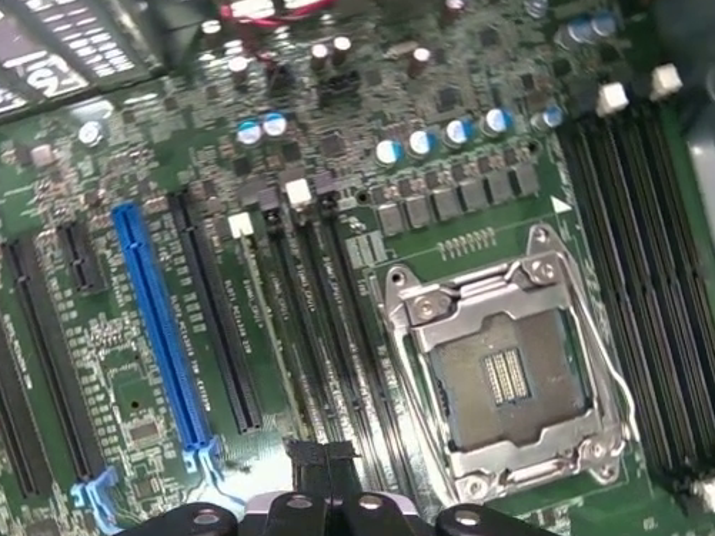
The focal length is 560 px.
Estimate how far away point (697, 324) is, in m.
0.210
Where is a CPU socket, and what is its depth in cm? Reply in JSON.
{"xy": [507, 378], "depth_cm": 20.9}
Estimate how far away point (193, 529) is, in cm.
9.4
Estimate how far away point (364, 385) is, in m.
0.208
